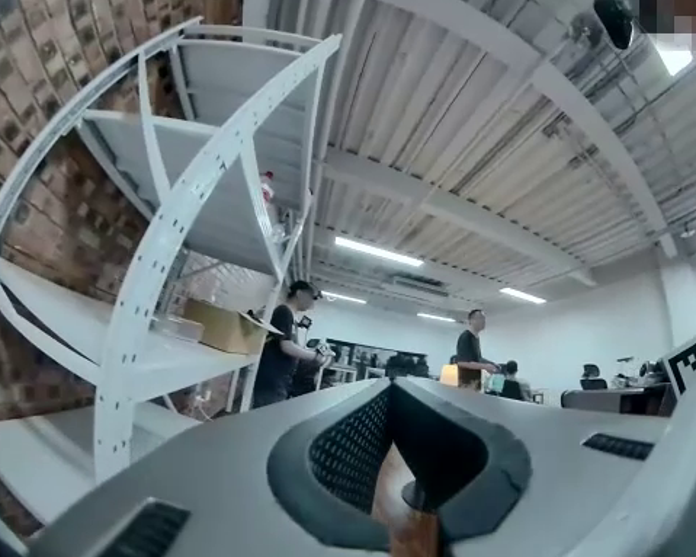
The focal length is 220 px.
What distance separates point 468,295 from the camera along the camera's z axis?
16.053ft

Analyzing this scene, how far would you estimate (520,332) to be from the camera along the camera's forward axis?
4.056m

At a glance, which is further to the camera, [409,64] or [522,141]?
[522,141]

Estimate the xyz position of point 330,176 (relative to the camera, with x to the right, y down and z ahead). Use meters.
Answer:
(-0.209, -1.053, 2.195)

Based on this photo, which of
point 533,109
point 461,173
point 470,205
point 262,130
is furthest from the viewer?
point 470,205

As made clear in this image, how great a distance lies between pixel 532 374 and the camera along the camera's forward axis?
3.437m

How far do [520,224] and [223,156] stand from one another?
10.919ft

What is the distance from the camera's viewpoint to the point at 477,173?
191.7 centimetres

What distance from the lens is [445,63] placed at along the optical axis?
1073 mm

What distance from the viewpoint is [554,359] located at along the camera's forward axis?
3.069 meters

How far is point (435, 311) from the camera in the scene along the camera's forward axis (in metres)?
5.541

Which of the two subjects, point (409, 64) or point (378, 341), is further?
point (378, 341)

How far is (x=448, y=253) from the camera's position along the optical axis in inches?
142.00

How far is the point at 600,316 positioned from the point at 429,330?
3976mm

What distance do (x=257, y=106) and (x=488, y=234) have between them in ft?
9.108

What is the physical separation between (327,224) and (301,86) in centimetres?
313.8

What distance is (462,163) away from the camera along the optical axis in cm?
186.4

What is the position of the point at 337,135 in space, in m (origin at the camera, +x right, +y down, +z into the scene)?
(-0.153, -1.435, 2.014)

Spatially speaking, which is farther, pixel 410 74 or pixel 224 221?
pixel 410 74

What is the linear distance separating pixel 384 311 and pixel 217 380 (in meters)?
4.345

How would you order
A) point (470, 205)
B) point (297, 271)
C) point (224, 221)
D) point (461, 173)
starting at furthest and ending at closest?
point (297, 271)
point (470, 205)
point (461, 173)
point (224, 221)

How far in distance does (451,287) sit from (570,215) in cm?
310.3

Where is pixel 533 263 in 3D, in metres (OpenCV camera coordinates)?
(3.294, -0.213, 3.074)
